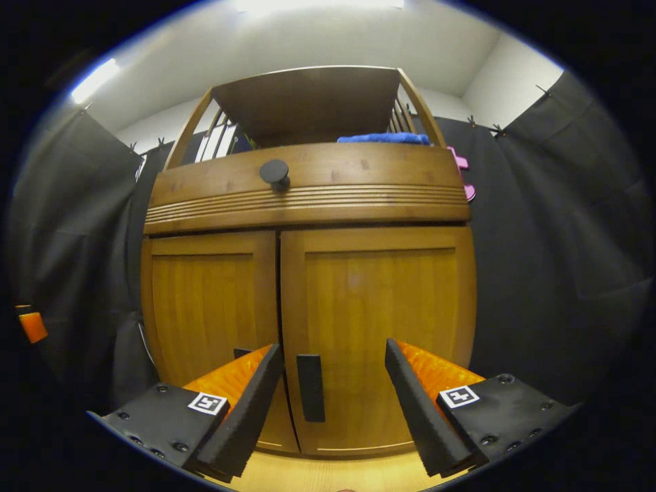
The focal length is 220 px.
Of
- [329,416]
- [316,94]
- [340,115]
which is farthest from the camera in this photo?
[340,115]

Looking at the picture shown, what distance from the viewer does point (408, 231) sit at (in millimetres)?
280

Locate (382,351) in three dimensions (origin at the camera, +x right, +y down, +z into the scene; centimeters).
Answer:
(7.4, 16.2, 25.9)

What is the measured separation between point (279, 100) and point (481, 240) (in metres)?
0.872

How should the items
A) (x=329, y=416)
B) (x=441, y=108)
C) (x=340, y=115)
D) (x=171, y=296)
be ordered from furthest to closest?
1. (x=441, y=108)
2. (x=340, y=115)
3. (x=171, y=296)
4. (x=329, y=416)

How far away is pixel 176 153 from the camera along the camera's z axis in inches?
15.19

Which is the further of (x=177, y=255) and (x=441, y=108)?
(x=441, y=108)

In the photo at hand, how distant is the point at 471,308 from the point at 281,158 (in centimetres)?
38.2

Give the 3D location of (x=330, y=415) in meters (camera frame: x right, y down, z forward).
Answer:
(0.004, 0.306, 0.249)

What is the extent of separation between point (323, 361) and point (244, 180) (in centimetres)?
32.3

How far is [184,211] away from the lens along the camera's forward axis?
1.001 ft

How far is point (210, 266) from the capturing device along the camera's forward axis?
1.001 feet

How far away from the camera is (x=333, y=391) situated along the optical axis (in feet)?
0.836

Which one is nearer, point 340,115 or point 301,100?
point 301,100

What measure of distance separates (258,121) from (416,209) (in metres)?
0.679

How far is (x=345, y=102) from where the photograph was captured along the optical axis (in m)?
0.569

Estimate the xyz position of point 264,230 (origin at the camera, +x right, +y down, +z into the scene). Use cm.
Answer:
(-9.0, -2.5, 30.4)

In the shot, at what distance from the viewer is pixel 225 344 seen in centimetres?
28.9

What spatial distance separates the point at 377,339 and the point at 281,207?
243mm

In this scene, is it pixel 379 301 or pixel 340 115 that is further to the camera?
pixel 340 115

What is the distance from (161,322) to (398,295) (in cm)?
41.9

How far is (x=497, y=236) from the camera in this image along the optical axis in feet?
2.104

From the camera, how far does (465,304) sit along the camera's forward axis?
257 mm
